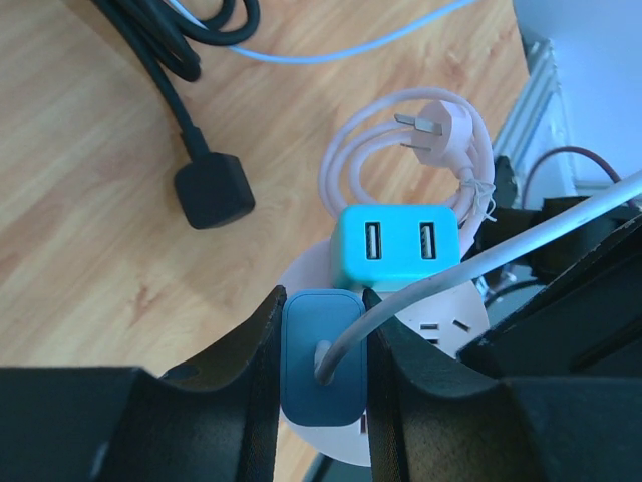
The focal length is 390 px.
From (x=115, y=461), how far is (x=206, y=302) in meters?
0.214

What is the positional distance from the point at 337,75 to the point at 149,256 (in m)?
0.182

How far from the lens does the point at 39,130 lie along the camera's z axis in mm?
169

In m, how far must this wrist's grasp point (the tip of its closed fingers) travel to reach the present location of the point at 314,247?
0.028

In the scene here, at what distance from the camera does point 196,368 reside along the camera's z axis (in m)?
0.074

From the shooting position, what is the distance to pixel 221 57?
0.728ft

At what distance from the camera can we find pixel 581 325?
0.398 feet

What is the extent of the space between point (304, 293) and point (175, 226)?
125 mm

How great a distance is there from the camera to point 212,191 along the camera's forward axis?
19.6 centimetres

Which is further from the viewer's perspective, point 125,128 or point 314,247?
point 125,128

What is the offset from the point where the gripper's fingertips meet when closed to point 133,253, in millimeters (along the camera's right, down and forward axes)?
(-100, -15, 54)

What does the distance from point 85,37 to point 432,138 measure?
0.172 metres

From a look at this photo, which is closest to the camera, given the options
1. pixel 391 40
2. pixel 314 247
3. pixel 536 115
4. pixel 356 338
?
pixel 356 338

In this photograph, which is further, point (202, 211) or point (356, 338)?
point (202, 211)

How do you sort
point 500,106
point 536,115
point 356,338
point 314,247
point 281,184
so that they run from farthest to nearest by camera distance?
point 536,115 → point 500,106 → point 281,184 → point 314,247 → point 356,338

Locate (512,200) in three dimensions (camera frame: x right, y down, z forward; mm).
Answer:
(238, -56, 503)

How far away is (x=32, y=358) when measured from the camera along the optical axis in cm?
17.8

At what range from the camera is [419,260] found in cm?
12.1

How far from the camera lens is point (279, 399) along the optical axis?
4.08 inches

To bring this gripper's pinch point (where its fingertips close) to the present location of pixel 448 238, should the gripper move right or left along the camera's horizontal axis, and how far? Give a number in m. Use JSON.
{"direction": "right", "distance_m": 0.039}

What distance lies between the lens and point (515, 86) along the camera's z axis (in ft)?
1.620

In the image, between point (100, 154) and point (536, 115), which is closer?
point (100, 154)

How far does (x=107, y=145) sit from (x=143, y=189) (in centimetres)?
2.7

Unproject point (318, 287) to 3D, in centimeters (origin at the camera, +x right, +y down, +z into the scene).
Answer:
(-0.4, 1.8, 16.5)

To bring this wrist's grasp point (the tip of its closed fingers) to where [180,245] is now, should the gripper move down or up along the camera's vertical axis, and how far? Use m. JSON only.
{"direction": "up", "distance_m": 0.020}

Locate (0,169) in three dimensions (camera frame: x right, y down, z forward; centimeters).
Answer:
(-13.7, -3.1, 16.2)

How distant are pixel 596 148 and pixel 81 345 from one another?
760 millimetres
